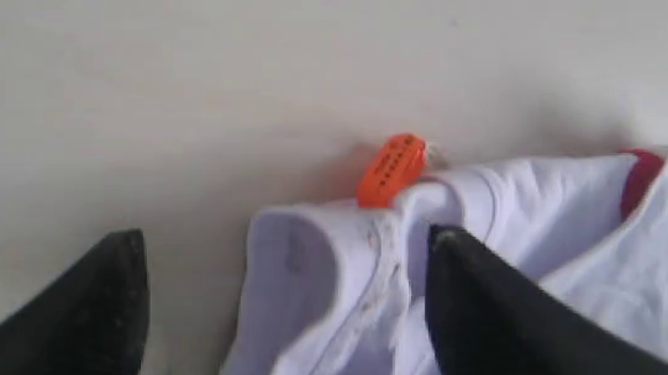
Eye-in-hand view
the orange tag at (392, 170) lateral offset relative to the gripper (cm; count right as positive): 3.9
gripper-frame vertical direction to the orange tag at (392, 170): down
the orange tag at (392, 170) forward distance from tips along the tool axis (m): 0.099
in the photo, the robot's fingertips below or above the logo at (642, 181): below
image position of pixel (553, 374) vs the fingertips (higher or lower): lower
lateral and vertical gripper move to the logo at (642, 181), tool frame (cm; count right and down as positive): 16.7, 6.0
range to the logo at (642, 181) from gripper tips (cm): 23.6
